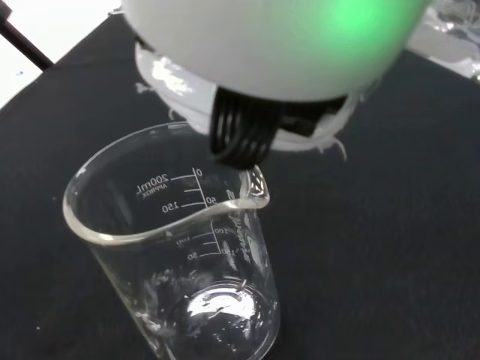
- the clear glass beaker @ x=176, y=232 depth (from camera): 14.3 cm
